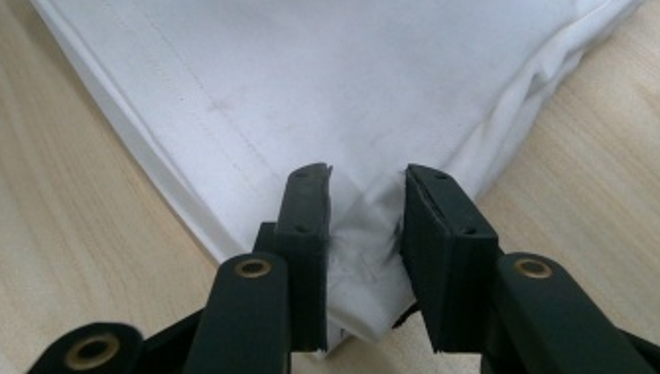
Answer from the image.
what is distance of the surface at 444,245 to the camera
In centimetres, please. ~7cm
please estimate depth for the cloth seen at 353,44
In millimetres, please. ~134mm
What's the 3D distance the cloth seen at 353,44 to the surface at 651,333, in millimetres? ~117mm
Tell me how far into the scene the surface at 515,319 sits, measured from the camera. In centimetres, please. ~6cm
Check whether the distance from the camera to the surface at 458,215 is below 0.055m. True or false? false
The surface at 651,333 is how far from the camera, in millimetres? ~116mm
